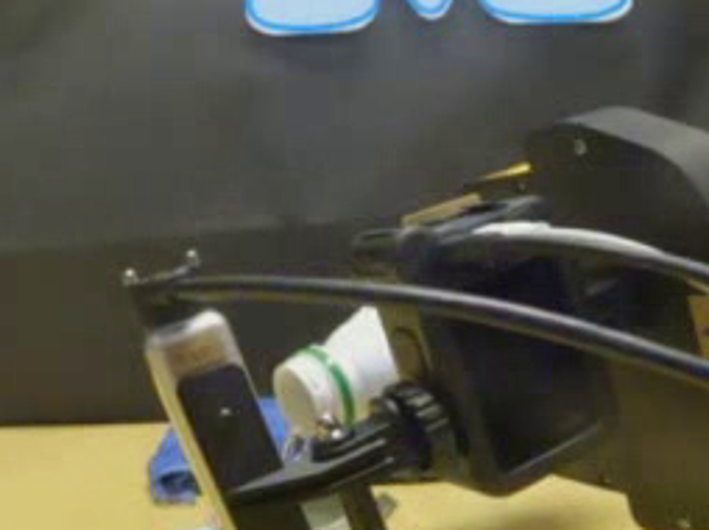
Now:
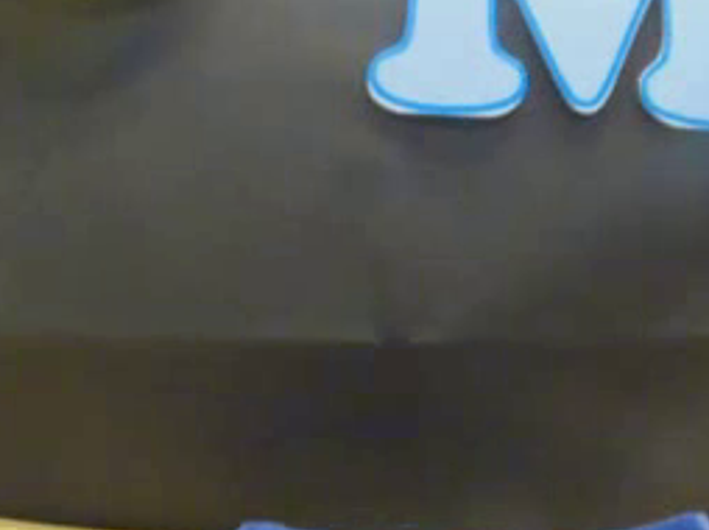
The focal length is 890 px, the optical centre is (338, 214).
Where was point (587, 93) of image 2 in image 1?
[433, 2]
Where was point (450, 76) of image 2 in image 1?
[314, 1]
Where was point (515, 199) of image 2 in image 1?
[381, 95]
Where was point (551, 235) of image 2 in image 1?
[416, 127]
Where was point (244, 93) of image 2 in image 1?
[145, 35]
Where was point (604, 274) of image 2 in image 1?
[467, 155]
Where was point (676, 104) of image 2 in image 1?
[512, 4]
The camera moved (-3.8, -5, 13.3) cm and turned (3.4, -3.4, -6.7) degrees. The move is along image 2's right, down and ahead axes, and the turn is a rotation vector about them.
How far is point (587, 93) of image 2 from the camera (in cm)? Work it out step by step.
In image 1: (433, 2)
Lens distortion: too large to triangulate
Estimated depth ≈ 67.9 cm
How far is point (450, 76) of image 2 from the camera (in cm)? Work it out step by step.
In image 1: (314, 1)
Lens distortion: too large to triangulate
Estimated depth ≈ 67.7 cm
